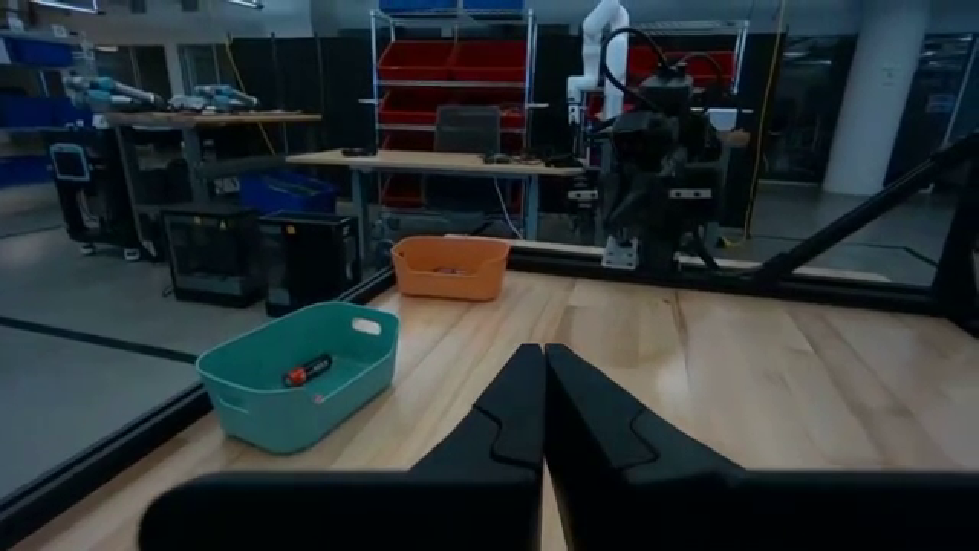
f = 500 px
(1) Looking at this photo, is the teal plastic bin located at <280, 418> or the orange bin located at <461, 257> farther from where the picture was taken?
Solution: The orange bin.
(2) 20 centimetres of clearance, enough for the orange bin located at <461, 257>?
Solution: Yes.
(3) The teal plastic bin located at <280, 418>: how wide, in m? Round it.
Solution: About 0.16 metres.
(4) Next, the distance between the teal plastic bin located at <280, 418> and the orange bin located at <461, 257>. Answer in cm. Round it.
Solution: About 41 centimetres.
